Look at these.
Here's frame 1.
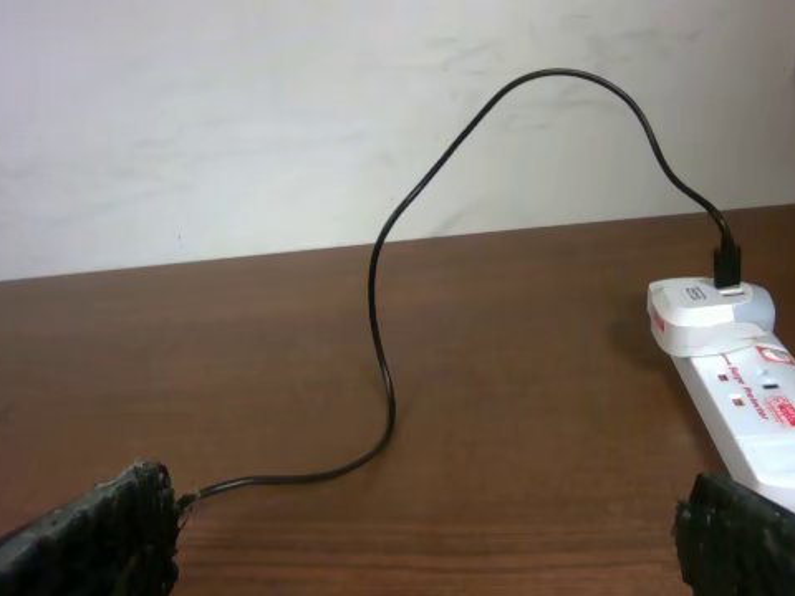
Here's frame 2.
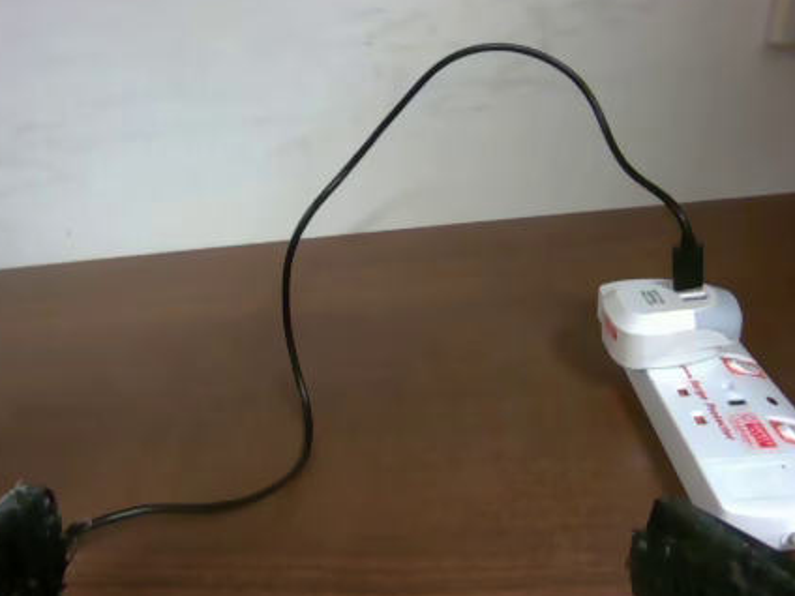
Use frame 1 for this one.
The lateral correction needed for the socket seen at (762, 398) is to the right.
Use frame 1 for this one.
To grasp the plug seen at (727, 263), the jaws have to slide right.
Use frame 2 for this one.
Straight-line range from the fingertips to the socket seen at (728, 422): 10.6 in.
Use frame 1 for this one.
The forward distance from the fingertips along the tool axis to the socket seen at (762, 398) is 6.9 in.
